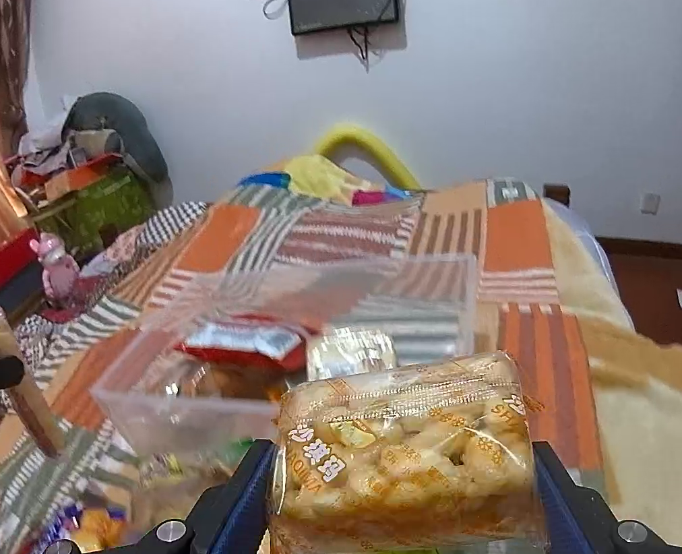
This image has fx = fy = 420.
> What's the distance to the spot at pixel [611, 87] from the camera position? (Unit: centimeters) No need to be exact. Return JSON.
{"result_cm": 125}
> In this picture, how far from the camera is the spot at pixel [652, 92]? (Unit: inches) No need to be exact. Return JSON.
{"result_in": 47}
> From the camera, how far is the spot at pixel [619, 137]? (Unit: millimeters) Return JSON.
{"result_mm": 1334}
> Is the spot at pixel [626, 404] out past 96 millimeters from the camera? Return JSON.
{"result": true}
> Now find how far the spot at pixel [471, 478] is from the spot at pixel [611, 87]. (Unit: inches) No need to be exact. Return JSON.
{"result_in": 68}
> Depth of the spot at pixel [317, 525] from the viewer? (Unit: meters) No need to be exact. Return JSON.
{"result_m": 0.09}
